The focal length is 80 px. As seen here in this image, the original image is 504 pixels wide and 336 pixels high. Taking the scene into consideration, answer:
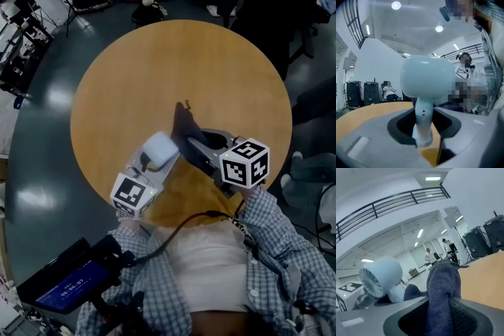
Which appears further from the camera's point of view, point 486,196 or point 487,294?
point 486,196

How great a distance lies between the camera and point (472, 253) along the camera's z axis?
2101 mm

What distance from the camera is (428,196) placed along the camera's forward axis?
284.5 centimetres

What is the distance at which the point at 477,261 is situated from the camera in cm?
55.9

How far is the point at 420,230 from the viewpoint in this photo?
3.855 m

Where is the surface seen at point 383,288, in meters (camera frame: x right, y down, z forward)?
(-0.060, 0.055, 0.117)

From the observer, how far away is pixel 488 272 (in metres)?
0.332

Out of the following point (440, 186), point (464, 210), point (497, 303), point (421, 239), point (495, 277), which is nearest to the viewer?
point (497, 303)

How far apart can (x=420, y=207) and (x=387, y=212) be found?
1065 millimetres

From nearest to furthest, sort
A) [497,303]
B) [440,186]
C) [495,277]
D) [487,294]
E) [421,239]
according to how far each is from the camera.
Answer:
[497,303], [487,294], [495,277], [440,186], [421,239]

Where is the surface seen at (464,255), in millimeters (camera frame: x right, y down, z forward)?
(1529, 110, 2481)

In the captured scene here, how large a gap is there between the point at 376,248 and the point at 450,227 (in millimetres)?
3211

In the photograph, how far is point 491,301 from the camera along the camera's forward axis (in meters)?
0.174

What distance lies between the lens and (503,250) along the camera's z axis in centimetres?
119.5

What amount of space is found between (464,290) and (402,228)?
3.281 m

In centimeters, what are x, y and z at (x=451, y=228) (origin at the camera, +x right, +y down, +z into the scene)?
(109.9, -84.7, 261.8)

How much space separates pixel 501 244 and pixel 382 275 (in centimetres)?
219.0

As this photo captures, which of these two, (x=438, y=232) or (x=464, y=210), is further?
(x=438, y=232)

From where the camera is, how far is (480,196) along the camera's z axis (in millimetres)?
1666

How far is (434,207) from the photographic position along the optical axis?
2613mm

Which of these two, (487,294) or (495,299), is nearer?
(495,299)

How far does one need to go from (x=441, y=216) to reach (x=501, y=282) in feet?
9.306

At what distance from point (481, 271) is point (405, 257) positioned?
5.004 meters
